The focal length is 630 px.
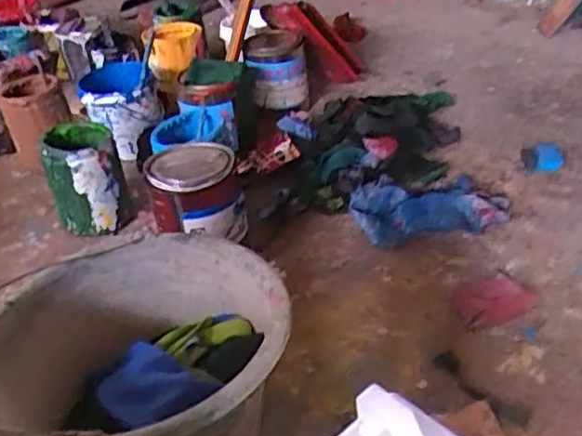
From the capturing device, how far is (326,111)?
102.9 centimetres

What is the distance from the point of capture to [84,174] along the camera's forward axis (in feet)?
2.75

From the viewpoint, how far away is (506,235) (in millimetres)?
772

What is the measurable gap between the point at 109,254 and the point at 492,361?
0.39 m

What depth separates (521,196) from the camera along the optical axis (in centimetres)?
82.3

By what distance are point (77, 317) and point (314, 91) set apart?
702 millimetres

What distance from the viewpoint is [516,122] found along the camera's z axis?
102.1 cm

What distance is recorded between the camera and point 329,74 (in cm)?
116.4

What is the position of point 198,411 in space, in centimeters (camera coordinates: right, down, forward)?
(-6.1, 12.8, 42.0)

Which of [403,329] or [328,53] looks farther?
[328,53]

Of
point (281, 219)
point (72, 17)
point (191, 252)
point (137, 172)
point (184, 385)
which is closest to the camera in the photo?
point (184, 385)

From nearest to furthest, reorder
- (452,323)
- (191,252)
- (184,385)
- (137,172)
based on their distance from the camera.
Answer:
(184,385) → (191,252) → (452,323) → (137,172)

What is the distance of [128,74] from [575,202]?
2.451 ft

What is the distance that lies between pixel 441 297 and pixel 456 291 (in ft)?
0.06

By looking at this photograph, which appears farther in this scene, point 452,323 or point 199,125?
point 199,125

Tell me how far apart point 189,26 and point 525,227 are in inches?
28.86

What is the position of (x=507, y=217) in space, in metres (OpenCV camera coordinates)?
(0.267, -0.001, 0.768)

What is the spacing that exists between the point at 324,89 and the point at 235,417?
2.653 ft

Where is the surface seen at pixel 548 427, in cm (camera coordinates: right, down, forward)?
(23.1, 18.8, 56.1)

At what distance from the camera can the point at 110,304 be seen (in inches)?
24.15

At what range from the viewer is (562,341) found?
61.7cm

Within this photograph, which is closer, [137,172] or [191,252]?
[191,252]

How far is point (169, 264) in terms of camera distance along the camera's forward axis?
2.024 feet
